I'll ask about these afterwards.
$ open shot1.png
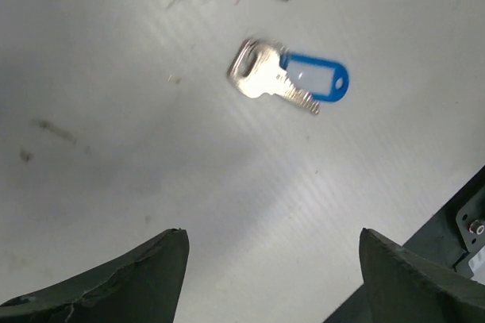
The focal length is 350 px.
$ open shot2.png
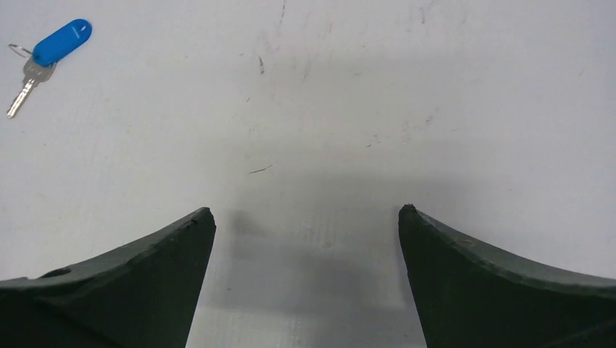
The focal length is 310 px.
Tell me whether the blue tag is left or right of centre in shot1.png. right
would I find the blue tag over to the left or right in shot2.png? left
